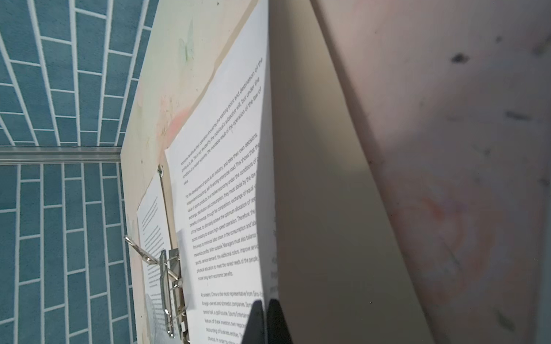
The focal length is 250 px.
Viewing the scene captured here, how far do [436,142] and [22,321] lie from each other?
774mm

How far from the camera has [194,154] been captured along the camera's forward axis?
0.22 m

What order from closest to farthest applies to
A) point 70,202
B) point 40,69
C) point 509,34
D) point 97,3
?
1. point 509,34
2. point 97,3
3. point 40,69
4. point 70,202

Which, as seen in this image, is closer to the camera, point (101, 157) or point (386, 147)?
point (386, 147)

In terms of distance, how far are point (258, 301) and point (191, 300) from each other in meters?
0.17

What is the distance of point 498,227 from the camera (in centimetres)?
6.7

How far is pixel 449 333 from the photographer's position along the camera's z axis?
7.6cm

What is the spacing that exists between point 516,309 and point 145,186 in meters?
0.44

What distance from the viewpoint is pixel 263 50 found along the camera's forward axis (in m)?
0.14

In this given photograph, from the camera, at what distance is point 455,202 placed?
7.4 centimetres

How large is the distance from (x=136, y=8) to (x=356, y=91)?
0.38 m

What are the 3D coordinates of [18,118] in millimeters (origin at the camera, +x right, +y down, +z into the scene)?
(-518, -102, 465)

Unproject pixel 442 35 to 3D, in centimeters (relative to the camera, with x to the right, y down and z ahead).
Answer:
(4.8, -3.7, 7.4)

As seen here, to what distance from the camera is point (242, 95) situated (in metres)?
0.15

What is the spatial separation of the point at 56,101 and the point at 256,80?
524mm

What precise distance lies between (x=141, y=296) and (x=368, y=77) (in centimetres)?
54.8

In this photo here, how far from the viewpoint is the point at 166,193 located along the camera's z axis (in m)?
0.29

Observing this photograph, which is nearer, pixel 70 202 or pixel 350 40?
pixel 350 40

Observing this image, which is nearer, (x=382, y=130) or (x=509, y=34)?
(x=509, y=34)

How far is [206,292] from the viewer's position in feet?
0.65

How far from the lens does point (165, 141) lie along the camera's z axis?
30.4 centimetres

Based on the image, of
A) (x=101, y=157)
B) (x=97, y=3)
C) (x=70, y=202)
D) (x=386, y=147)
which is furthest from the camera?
(x=101, y=157)

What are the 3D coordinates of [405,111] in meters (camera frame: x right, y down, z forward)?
(0.042, -0.019, 0.083)
